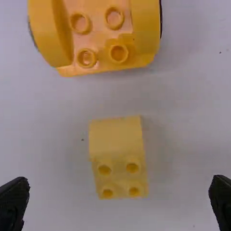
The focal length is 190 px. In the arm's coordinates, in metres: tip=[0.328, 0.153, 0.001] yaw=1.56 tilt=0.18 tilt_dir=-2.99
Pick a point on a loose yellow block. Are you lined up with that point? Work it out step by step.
Loose yellow block: pixel (117, 156)
Where the gripper would land: (121, 169)
Gap right in the picture: about -0.002 m
Gap up in the picture: about 0.009 m
Picture right, in the arm's axes = (cos(yaw), sin(yaw)) = (cos(1.56), sin(1.56)) = (0.011, 1.000)
Picture up, in the arm's axes = (-sin(yaw), cos(yaw)) = (-1.000, 0.011)
Move = gap right * picture right + gap up * picture up = -0.002 * (0.011, 1.000) + 0.009 * (-1.000, 0.011) = (-0.009, -0.002) m
Goal = tip + move = (0.328, 0.153) + (-0.009, -0.002) = (0.319, 0.151) m
Length of the move = sqrt((-0.009)^2 + (-0.002)^2) = 0.009 m
Lined up (within 0.02 m)? 0.009 < 0.02, so yes
